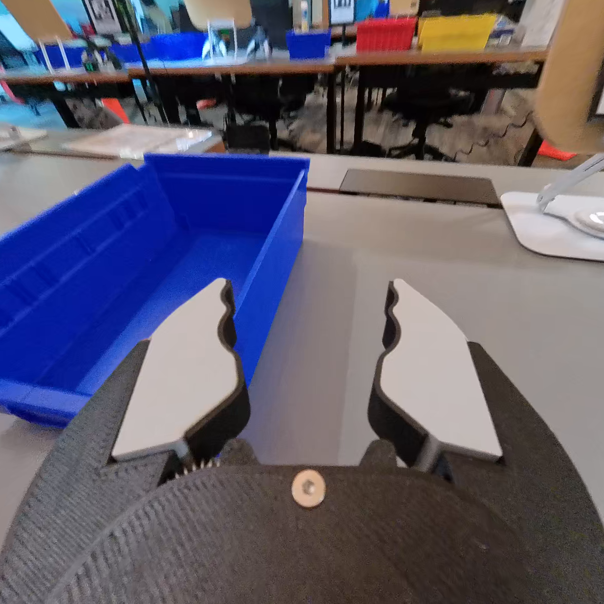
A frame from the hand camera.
Query: What depth would a depth sensor at the camera report for the surface at 409,401? Tell me briefly.
Result: Maybe 6.9 cm.
Query: Which sits closer to the camera, the surface at 328,429 or the surface at 316,533, in this frame? Tell me briefly.
Result: The surface at 316,533, by the look of it.
Query: How far away from the viewer does the surface at 226,341 sit? Tell me briefly.
Result: That's 9.4 cm.
Query: What's the z-distance of the surface at 567,193 from the camera? Tell me briefly.
Result: That's 42.8 cm.
